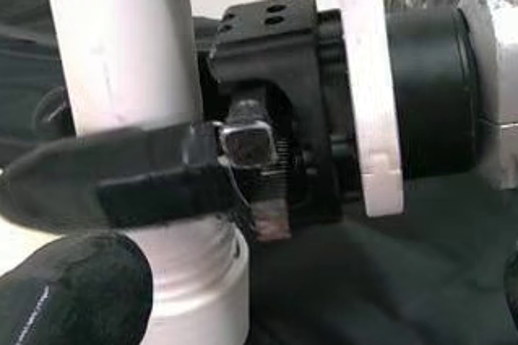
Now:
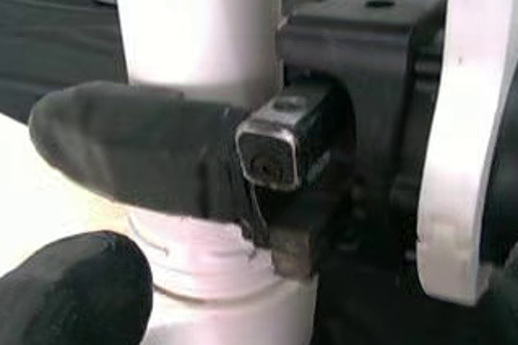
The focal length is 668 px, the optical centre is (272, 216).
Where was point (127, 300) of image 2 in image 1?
on the gripper
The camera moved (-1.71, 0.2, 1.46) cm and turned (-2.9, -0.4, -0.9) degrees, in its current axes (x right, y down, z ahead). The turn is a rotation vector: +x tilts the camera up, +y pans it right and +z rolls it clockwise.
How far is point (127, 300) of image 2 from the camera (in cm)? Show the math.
Match in image 1: it moves with the camera, so can't triangulate
Depth by eye ≈ 9.3 cm
